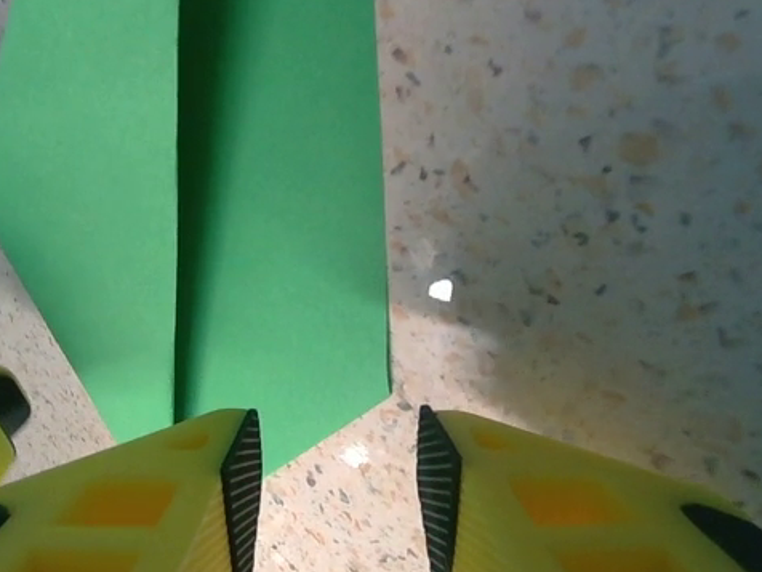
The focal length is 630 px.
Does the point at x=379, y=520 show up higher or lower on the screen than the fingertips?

Lower.

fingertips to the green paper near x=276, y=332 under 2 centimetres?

No.

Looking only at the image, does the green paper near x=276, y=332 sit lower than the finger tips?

No.

